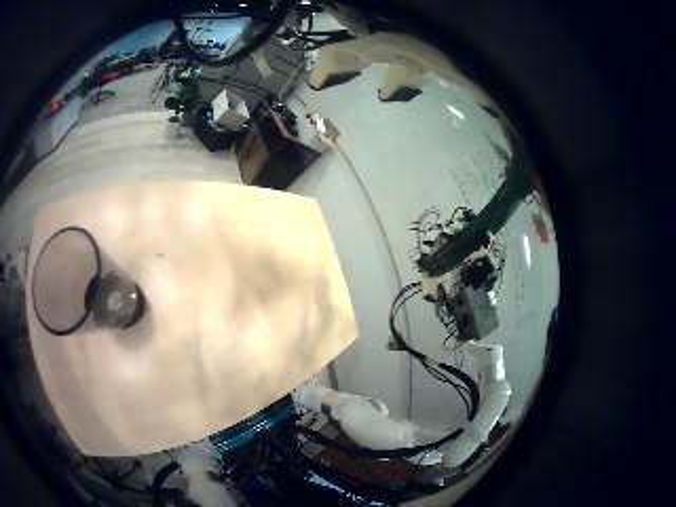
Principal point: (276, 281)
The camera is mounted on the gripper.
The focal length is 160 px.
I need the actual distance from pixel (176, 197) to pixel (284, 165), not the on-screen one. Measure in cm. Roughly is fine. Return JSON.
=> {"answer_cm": 119}
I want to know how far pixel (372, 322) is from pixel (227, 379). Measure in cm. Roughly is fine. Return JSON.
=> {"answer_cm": 114}
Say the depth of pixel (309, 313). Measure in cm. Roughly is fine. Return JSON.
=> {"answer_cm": 58}
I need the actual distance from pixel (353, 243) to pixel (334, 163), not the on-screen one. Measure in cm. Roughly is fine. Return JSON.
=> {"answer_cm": 70}
